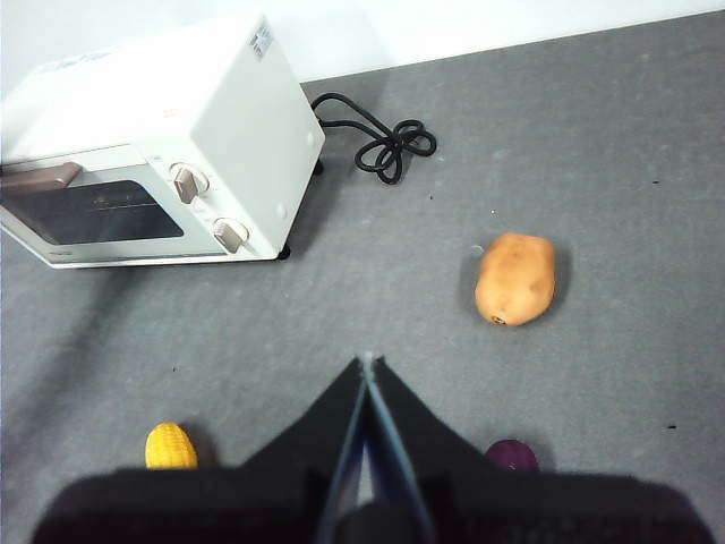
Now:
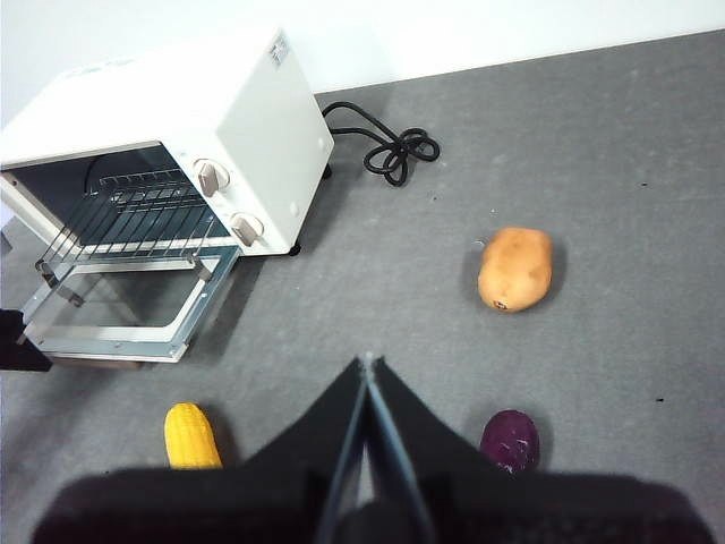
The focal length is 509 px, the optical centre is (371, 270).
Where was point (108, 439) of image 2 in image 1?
[90, 458]
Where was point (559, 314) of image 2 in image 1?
[563, 328]
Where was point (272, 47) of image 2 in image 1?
[253, 37]
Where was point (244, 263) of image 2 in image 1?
[230, 268]
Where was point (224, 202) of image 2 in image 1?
[205, 207]
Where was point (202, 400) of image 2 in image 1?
[185, 419]
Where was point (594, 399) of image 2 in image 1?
[600, 425]
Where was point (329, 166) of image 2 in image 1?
[320, 161]
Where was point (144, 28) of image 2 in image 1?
[125, 16]
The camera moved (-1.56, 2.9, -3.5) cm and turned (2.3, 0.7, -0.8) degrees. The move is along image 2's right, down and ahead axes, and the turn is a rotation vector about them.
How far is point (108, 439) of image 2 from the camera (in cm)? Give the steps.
Match in image 1: (90, 458)
Lens distortion: small
With the camera's turn undone = (90, 458) rotated by (-2.3, -0.7, 0.8) degrees = (74, 479)
Disparity in y = 479 - 439 = 40 px
Pixels from centre = 479 - 270 = 209 px
Depth = (focal length * move down - pixels from centre * move ahead) / disparity = (509 * 2.9 - 209 * (-3.5)) / 40 = (1476.1 - (-731.5)) / 40 = 2207.6 / 40 = 55.2 cm
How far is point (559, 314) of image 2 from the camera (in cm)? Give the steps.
Match in image 1: (563, 328)
Lens distortion: small
With the camera's turn undone = (563, 328) rotated by (-2.3, -0.7, 0.8) degrees = (556, 351)
Disparity in y = 351 - 314 = 37 px
Pixels from centre = 351 - 270 = 81 px
Depth = (focal length * move down - pixels from centre * move ahead) / disparity = (509 * 2.9 - 81 * (-3.5)) / 37 = (1476.1 - (-283.5)) / 37 = 1759.6 / 37 = 47.6 cm
